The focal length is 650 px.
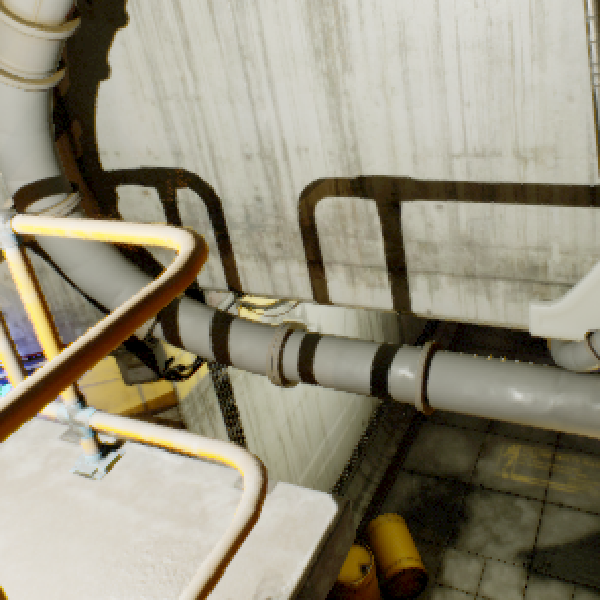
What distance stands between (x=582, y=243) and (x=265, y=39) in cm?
305

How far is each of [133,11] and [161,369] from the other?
4.17 m

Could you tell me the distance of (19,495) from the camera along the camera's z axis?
131 inches

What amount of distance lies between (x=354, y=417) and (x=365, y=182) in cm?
880

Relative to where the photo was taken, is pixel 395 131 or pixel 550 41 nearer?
pixel 550 41

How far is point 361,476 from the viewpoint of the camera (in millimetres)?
14062

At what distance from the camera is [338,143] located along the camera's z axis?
542 centimetres

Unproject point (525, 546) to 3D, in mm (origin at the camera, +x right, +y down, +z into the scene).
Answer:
(4143, 4334, 12155)

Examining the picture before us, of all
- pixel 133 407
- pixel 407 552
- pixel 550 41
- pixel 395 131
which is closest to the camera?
pixel 550 41

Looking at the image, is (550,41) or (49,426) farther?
(550,41)

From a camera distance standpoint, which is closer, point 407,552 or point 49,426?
point 49,426

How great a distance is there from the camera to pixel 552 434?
14.2m

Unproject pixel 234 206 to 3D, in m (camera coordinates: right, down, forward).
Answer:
(-0.61, -0.96, 6.38)

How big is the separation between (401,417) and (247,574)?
1315cm

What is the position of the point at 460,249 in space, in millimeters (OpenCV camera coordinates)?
(1382, -459, 5407)

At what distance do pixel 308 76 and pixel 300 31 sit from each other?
1.20ft

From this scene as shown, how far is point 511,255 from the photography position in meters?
5.21

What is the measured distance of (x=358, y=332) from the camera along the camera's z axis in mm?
13358

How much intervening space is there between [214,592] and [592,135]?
371 centimetres

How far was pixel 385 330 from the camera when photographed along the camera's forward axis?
47.8 ft

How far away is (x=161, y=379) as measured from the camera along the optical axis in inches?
337

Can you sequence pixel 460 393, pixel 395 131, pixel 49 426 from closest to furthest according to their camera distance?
pixel 49 426 < pixel 395 131 < pixel 460 393

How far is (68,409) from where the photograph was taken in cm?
319
